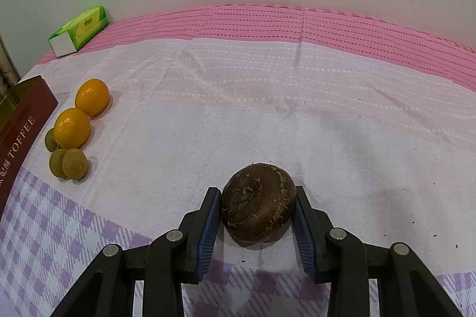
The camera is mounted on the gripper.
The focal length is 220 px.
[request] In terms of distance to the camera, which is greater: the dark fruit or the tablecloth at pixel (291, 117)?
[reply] the tablecloth
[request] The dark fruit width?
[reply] 1.6 inches
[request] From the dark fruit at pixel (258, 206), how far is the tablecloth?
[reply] 3.6 inches
